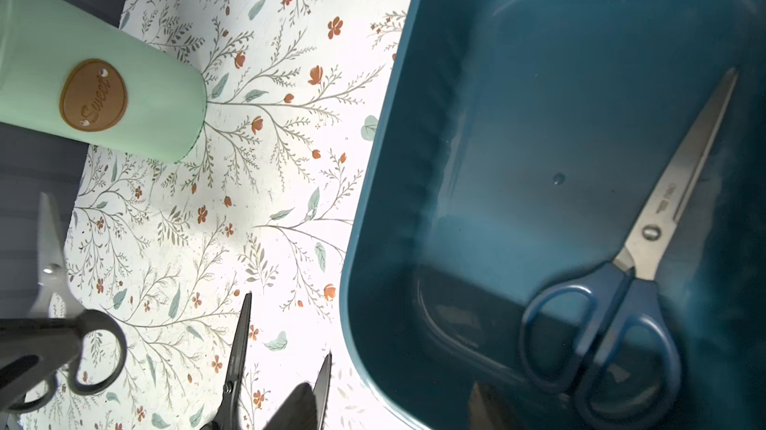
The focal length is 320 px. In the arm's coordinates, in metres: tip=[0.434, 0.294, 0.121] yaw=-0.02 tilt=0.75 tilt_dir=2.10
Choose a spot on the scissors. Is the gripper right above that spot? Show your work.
Scissors: pixel (620, 290)
Where the gripper would land: (478, 339)
Offset right in the image ≈ 0.072 m
Offset up in the image ≈ 0.028 m
Image right, in the arm's axes = (cos(yaw), sin(yaw)) = (cos(-0.02), sin(-0.02)) = (1.000, -0.020)
Image up, in the arm's axes = (-sin(yaw), cos(yaw)) = (0.020, 1.000)
Move = offset right * image right + offset up * image up = 0.072 * (1.000, -0.020) + 0.028 * (0.020, 1.000) = (0.073, 0.027) m
New position = tip + move = (0.434, 0.294) + (0.073, 0.027) = (0.507, 0.321) m
Length of the move = sqrt(0.073^2 + 0.027^2) = 0.078 m
Lined up (within 0.02 m)? 0.078 >= 0.02, so no
